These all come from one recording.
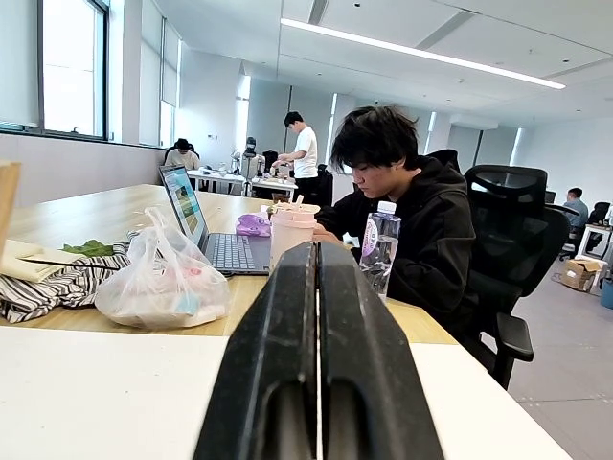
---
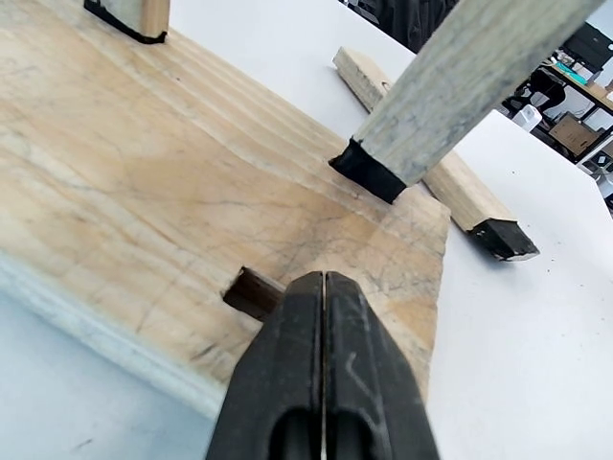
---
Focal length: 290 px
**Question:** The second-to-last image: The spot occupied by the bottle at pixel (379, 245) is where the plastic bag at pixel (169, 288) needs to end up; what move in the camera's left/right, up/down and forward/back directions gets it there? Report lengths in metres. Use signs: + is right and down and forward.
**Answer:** +0.349, -0.065, +0.092

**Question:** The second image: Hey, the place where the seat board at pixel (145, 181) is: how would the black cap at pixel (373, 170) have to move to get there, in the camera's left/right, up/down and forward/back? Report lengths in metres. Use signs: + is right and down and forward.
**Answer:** -0.086, +0.018, -0.049

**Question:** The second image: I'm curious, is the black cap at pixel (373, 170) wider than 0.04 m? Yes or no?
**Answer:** No.

